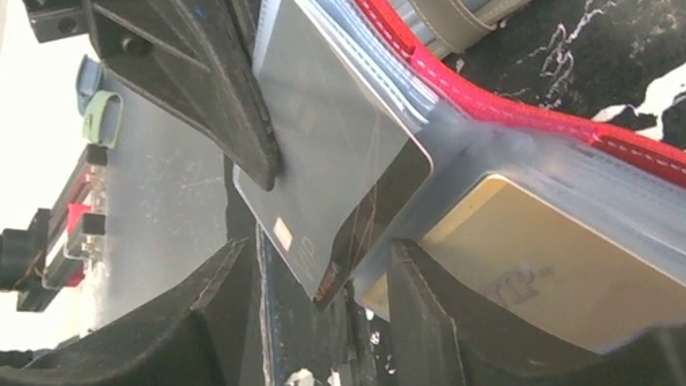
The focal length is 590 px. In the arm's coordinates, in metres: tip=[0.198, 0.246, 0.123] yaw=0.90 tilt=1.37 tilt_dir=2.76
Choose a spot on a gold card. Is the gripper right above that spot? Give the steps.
Gold card: pixel (521, 253)
Spot straight below the gripper: (343, 253)
Offset right in the image ≈ 0.043 m
Offset up in the image ≈ -0.006 m
Image right, in the arm's axes = (cos(yaw), sin(yaw)) = (cos(0.90), sin(0.90)) = (0.622, 0.783)
Image up, in the arm's axes = (-sin(yaw), cos(yaw)) = (-0.783, 0.622)
Move = offset right * image right + offset up * image up = 0.043 * (0.622, 0.783) + (-0.006) * (-0.783, 0.622) = (0.031, 0.030) m
Goal = tip + move = (0.198, 0.246) + (0.031, 0.030) = (0.229, 0.276) m
Distance to move = sqrt(0.031^2 + 0.030^2) = 0.043 m
Lined up (within 0.02 m)? 0.043 >= 0.02, so no
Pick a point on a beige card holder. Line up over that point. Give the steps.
Beige card holder: pixel (458, 26)
Spot straight below the gripper: (343, 253)
Offset right in the image ≈ -0.025 m, ignoring height (the point only appears right of the landing spot because of the viewpoint)
Offset up in the image ≈ 0.117 m
Image right, in the arm's axes = (cos(yaw), sin(yaw)) = (cos(0.90), sin(0.90)) = (0.622, 0.783)
Image up, in the arm's axes = (-sin(yaw), cos(yaw)) = (-0.783, 0.622)
Move = offset right * image right + offset up * image up = -0.025 * (0.622, 0.783) + 0.117 * (-0.783, 0.622) = (-0.107, 0.053) m
Goal = tip + move = (0.198, 0.246) + (-0.107, 0.053) = (0.091, 0.299) m
Distance to move = sqrt((-0.107)^2 + 0.053^2) = 0.119 m
Lined up before moving (within 0.02 m)? 0.119 >= 0.02, so no
